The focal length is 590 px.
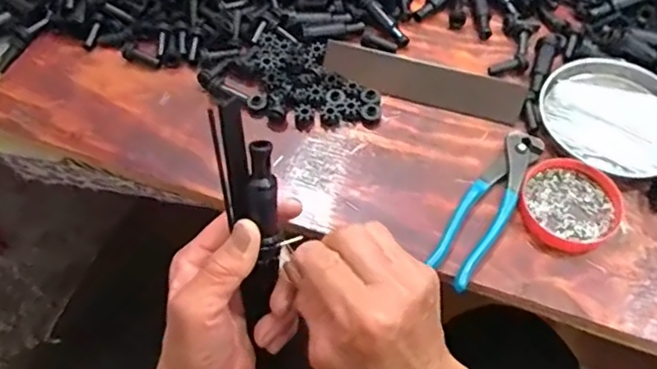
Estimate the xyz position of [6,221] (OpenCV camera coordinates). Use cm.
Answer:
(-56.3, 6.4, 103.7)

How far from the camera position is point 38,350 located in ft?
4.13

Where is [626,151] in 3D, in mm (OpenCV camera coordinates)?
(270, -30, 538)

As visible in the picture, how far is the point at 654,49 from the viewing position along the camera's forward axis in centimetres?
57.5

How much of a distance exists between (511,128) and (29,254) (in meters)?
0.95

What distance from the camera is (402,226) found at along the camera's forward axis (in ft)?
1.65

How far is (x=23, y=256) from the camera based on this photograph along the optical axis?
43.39 inches

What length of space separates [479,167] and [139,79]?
1.123 feet

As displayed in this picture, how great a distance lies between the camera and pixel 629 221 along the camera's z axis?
0.50m

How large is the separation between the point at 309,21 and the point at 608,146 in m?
0.31

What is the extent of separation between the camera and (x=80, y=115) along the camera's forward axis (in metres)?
0.58

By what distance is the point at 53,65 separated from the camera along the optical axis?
1.981 ft

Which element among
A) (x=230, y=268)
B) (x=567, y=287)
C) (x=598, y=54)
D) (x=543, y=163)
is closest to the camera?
(x=230, y=268)

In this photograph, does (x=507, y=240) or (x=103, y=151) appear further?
(x=103, y=151)

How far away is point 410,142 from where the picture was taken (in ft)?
1.81

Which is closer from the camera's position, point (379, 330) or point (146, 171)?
point (379, 330)

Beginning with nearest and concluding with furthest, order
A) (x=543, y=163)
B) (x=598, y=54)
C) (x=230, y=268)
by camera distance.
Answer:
(x=230, y=268)
(x=543, y=163)
(x=598, y=54)

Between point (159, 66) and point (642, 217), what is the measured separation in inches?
18.57

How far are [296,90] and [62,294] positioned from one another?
38.11 inches

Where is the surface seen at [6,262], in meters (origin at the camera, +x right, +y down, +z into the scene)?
(-0.579, 0.140, 1.066)

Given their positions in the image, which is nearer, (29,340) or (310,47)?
(310,47)

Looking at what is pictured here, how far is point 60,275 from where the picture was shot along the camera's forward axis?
1.27m

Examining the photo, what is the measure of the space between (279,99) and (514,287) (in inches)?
10.55
